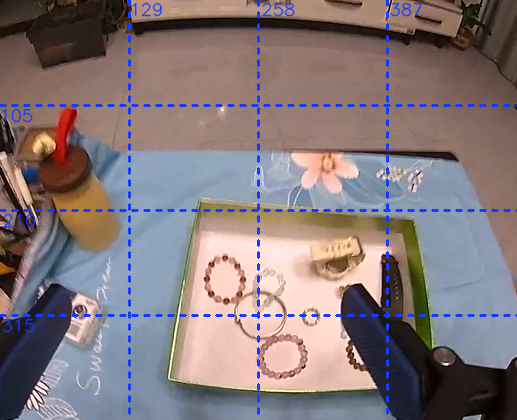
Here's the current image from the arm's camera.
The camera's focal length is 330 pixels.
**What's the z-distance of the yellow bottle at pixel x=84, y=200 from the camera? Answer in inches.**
12.9 in

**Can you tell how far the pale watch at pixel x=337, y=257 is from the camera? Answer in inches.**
14.7 in

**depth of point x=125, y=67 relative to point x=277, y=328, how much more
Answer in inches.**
37.9 in

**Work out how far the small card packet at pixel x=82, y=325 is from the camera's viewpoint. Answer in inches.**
12.3 in

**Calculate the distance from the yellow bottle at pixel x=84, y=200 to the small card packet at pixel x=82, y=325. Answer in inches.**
5.5 in

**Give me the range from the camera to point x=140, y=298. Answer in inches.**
14.6 in

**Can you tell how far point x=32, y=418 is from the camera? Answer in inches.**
10.2 in

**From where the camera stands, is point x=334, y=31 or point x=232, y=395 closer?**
Point x=232, y=395

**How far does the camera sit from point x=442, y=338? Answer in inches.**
15.0 in

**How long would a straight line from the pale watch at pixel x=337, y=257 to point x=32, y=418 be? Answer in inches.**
16.1 in

